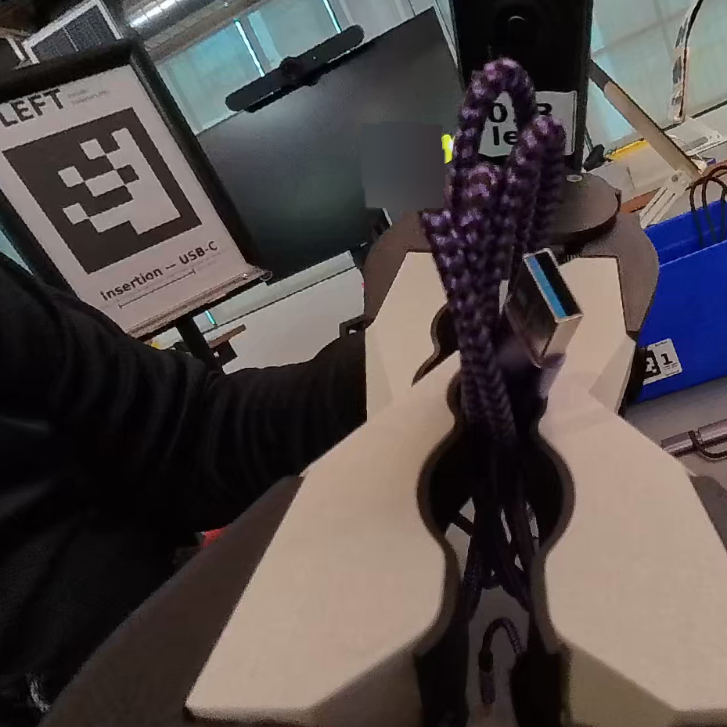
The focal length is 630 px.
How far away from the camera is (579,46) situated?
0.654 feet

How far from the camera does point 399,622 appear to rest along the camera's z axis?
0.070 metres

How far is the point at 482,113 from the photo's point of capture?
0.321 ft

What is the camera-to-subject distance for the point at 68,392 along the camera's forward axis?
1.431 ft

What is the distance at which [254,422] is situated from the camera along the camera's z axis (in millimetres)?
435

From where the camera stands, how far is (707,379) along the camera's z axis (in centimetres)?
44.5

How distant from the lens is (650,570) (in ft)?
0.233

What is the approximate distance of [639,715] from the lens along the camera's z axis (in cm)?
5.8

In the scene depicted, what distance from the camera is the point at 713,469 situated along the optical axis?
33.5 centimetres

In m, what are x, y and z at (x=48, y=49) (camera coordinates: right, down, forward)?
(-1.944, -2.049, 4.970)
